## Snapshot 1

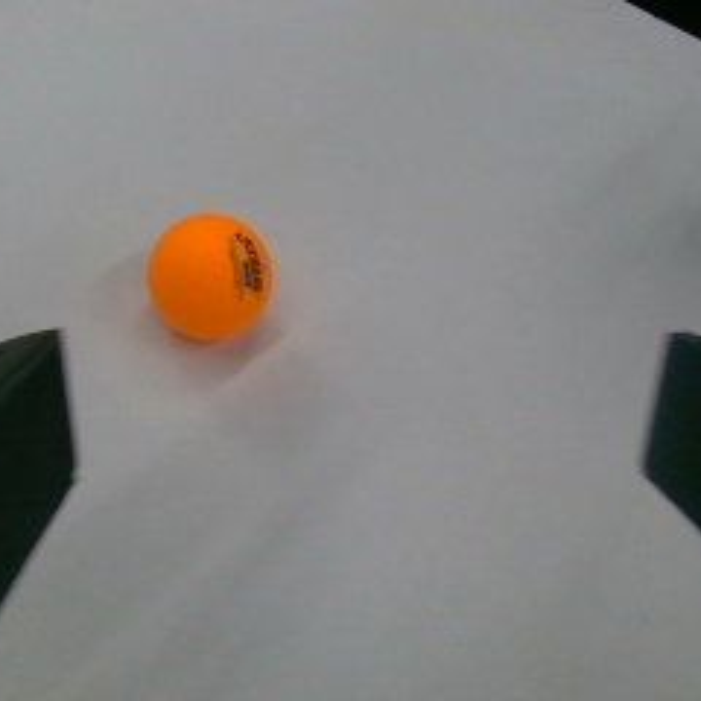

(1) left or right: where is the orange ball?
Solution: left
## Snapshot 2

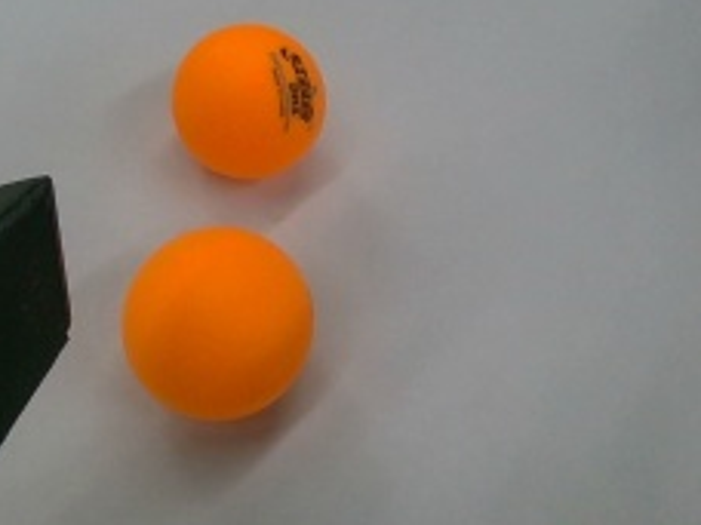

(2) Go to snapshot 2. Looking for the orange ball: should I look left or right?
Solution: left
